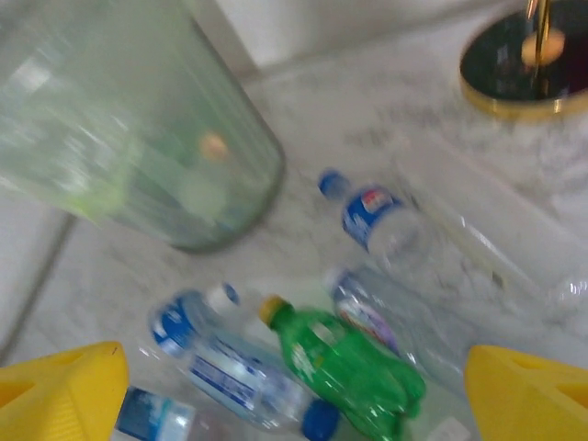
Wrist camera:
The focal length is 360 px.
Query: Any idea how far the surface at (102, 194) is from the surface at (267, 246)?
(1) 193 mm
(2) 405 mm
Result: 1
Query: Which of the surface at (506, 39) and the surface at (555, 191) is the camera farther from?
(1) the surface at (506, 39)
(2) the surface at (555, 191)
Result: 1
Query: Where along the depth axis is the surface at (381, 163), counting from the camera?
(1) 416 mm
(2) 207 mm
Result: 1
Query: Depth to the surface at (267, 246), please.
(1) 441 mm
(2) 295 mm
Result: 1
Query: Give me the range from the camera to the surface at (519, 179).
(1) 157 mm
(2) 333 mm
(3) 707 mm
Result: 2
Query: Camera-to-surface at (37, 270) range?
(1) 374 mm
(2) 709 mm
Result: 2
